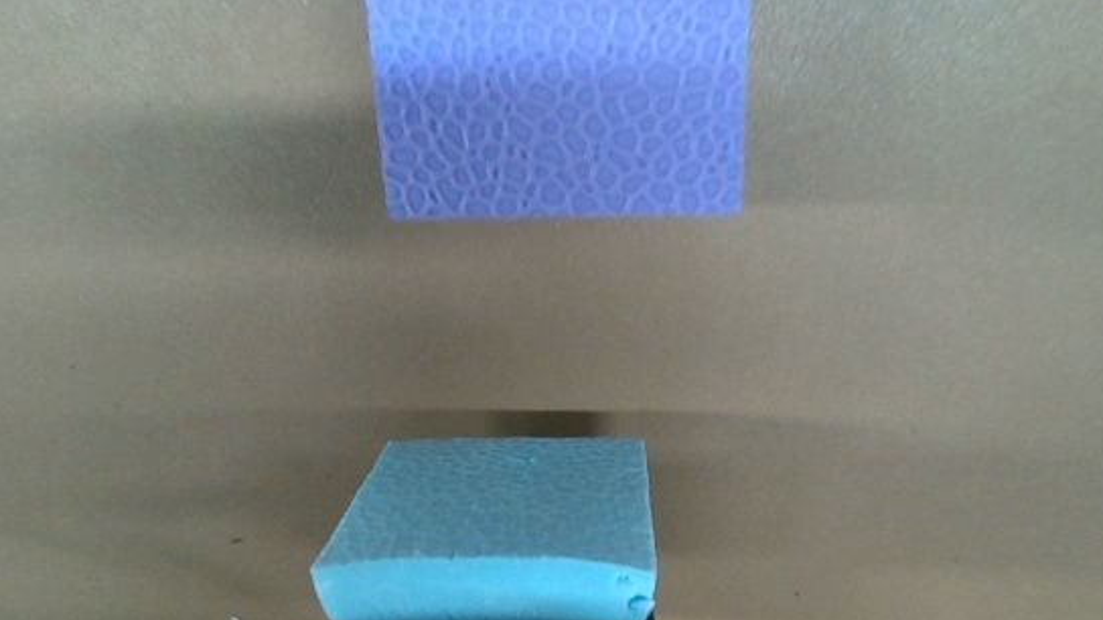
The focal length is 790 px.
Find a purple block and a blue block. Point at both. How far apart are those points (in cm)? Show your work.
Purple block: pixel (558, 45), depth ~ 12.2 cm
Blue block: pixel (489, 531), depth ~ 14.3 cm
Offset in the image plane ~ 8.1 cm
Depth offset = 14.3 - 12.2 = 2.1 cm
Total distance = sqrt(offset in the image plane**2 + depth offset**2) = sqrt(8.1**2 + 2.1**2) = 8.4 cm
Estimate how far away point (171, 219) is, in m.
0.198
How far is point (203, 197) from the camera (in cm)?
19.5
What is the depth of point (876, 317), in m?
0.186
